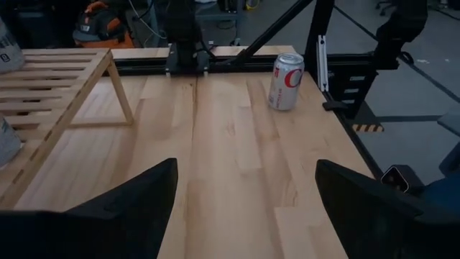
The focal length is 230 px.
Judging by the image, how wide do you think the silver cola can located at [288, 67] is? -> 6.1cm
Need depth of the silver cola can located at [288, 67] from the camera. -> 48.3cm
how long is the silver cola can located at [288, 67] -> 12.7cm
